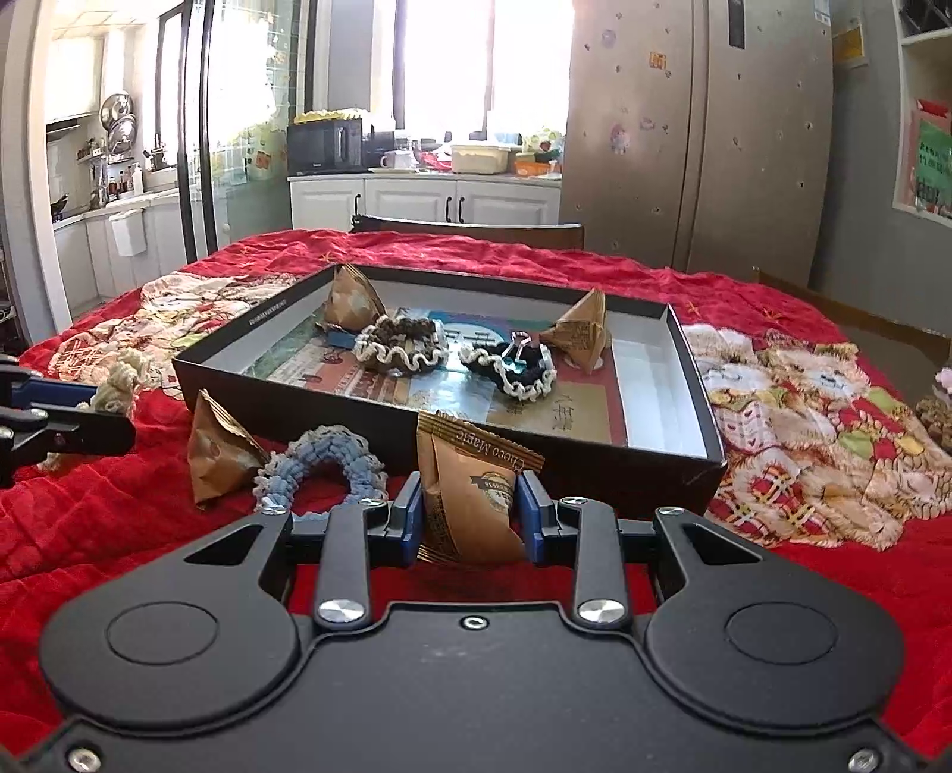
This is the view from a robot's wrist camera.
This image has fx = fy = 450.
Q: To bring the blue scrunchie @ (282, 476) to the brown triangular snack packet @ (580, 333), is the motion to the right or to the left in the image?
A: right
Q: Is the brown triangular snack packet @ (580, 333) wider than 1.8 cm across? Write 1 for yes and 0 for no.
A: 1
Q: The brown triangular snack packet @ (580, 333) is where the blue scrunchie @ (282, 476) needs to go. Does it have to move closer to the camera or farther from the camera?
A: farther
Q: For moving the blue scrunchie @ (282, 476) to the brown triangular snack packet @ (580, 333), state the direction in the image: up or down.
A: up
